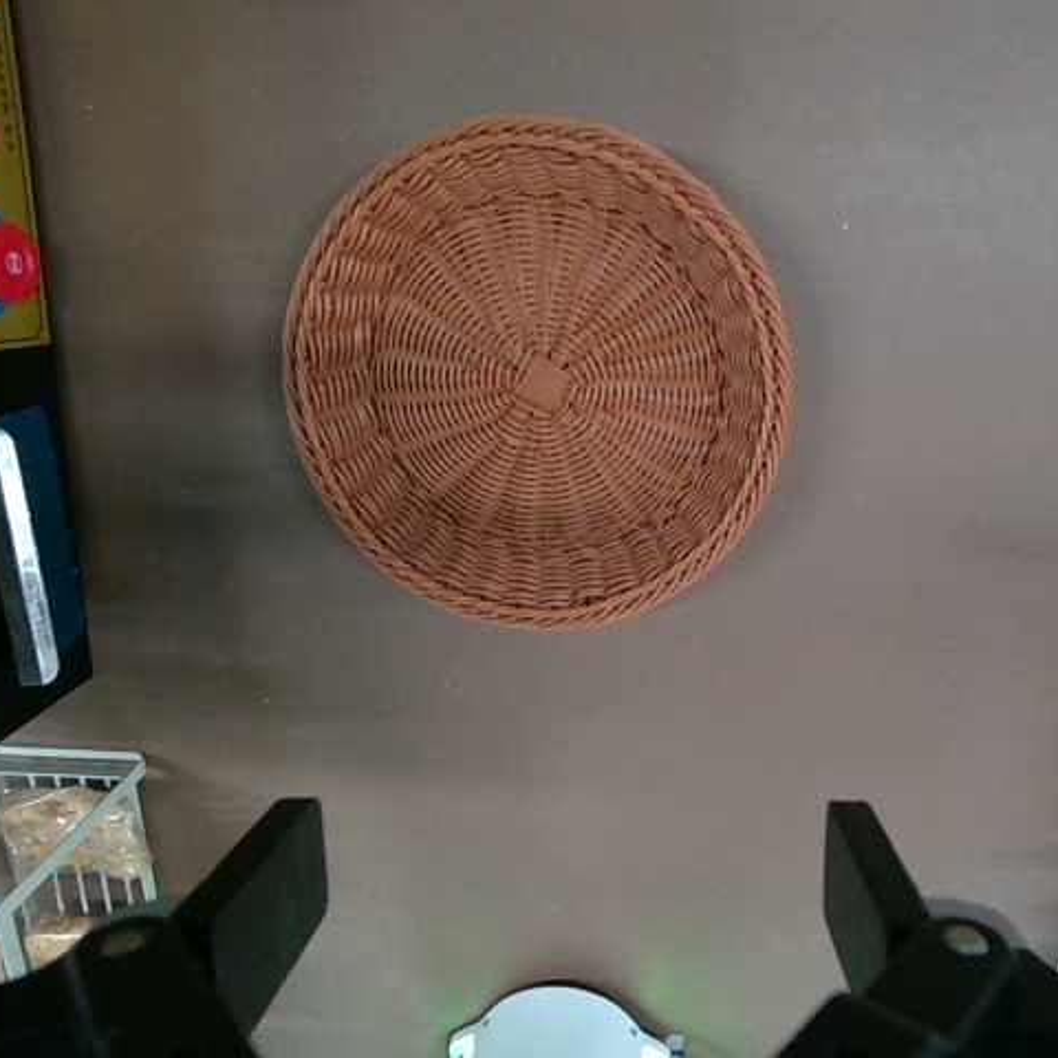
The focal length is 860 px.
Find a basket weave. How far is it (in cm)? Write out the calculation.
Location: (538, 353)
Opposite edges: (537, 120), (537, 627)
Size in pixels = 627 − 120 = 507 px
Actual size ≈ 28.8 cm
Depth = focal length × actual size ÷ size in pixels = 860 × 28.8 ÷ 507 = 48.9 cm
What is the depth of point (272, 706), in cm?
62.9
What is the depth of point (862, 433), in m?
0.545
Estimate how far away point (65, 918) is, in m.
0.693
